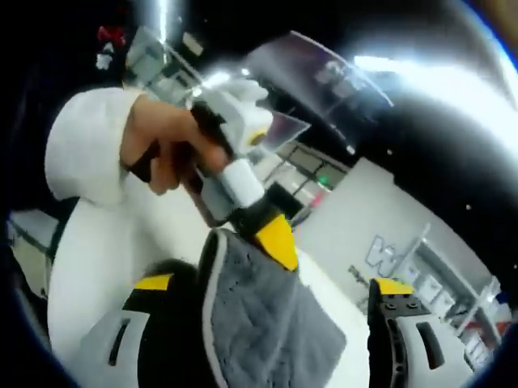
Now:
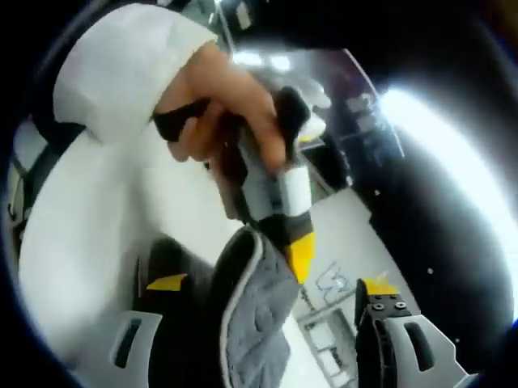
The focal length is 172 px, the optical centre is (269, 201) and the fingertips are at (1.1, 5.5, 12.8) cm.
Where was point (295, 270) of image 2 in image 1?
[275, 257]
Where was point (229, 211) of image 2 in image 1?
[206, 219]
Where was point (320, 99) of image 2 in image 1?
[257, 92]
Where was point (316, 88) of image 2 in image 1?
[248, 85]
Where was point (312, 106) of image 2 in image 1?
[255, 101]
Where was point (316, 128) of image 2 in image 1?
[263, 120]
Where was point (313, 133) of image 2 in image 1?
[263, 125]
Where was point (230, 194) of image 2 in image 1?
[203, 205]
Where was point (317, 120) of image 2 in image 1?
[261, 113]
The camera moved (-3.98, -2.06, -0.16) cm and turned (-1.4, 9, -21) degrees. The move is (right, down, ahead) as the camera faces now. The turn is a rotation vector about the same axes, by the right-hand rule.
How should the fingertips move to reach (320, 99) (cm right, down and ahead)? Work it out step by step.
In image 1: (257, 92)
Lens distortion: large, but it has little effect on this depth
Corrected for the turn = (257, 92) rotated by (1.4, -9, 21) degrees = (272, 84)
Shift in x = 272 − 320 = -48 px
Pixels from centre = 272 − 269 = 3 px
Depth = (focal length × move right − pixels from centre × move ahead) / shift = (172 × (-3.98) − 3 × (-0.16)) / (-48) = (-684.56 − (-0.48)) / (-48) = -684.08 / (-48) = 14.3 cm
Right of the camera ≈ 5.0 cm
Down from the camera ≈ -10.2 cm
Offset = (right, down, depth) − fingertips = (5.0, -10.2, 14.3) − (1.1, 5.5, 12.8) = (3.9, -15.7, 1.5) cm
Would closing now pinch that exact spot? no
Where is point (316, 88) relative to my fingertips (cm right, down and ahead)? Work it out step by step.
In image 1: (248, 85)
Lens distortion: large, but it has little effect on this depth
Corrected for the turn = (248, 85) rotated by (1.4, -9, 21) degrees = (266, 73)
Shift in x = 266 − 316 = -50 px
Pixels from centre = 266 − 269 = -3 px
Depth = (focal length × move right − pixels from centre × move ahead) / shift = (172 × (-3.98) − (-3) × (-0.16)) / (-50) = (-684.56 − 0.48) / (-50) = -685.04 / (-50) = 13.7 cm
Right of the camera ≈ 4.6 cm
Down from the camera ≈ -11.1 cm
Offset = (right, down, depth) − fingertips = (4.6, -11.1, 13.7) − (1.1, 5.5, 12.8) = (3.5, -16.6, 0.9) cm
Would closing now pinch that exact spot? no
